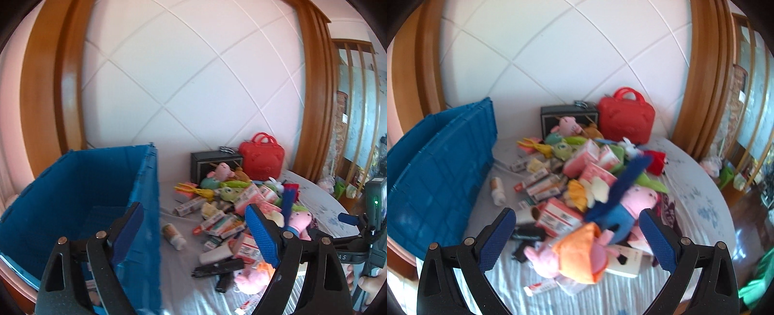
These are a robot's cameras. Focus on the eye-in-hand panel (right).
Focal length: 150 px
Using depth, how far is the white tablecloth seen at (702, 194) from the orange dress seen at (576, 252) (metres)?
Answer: 0.608 m
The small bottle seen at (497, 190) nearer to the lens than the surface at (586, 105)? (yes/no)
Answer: yes
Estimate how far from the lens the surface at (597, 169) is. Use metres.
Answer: 0.405 m
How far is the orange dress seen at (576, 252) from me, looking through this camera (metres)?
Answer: 0.261 m
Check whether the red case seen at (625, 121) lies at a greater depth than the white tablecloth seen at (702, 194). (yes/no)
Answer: yes
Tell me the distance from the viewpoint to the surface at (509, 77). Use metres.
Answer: 0.603 m
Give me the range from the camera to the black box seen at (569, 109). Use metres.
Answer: 0.691 m
